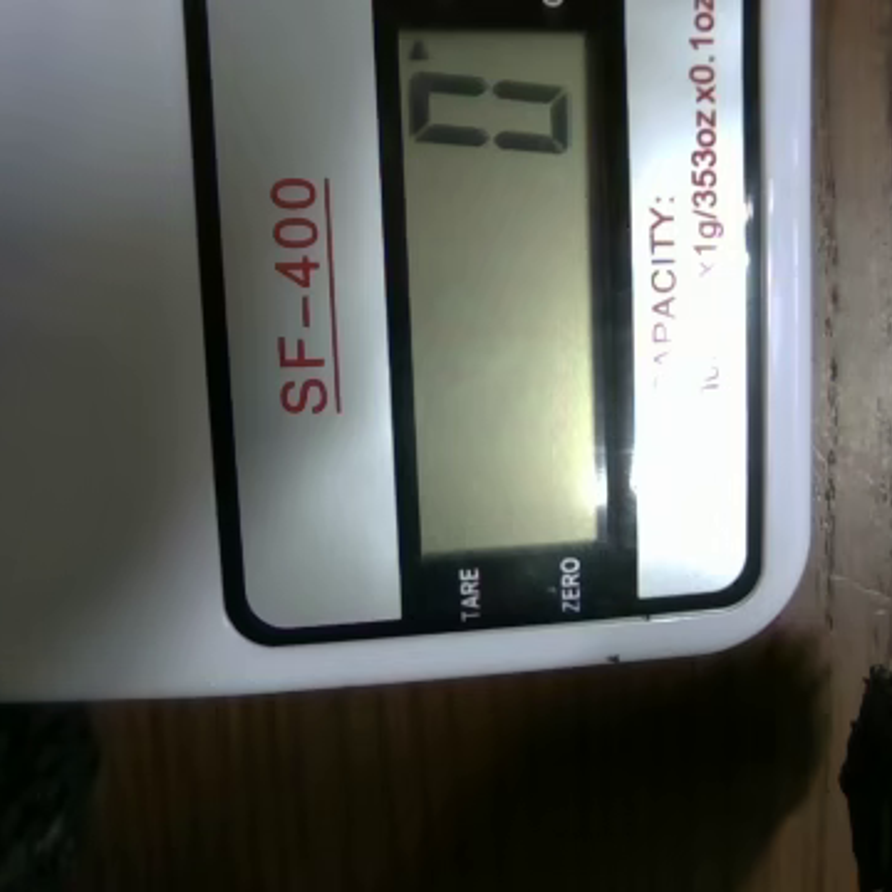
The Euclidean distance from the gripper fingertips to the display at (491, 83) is 7.3 centimeters.
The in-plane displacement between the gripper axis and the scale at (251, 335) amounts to 2.2 centimeters to the left and 4.6 centimeters up.
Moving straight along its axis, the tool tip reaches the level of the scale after 0.8 centimeters.
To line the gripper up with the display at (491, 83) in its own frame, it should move 0.2 centimeters to the right and 7.0 centimeters up.
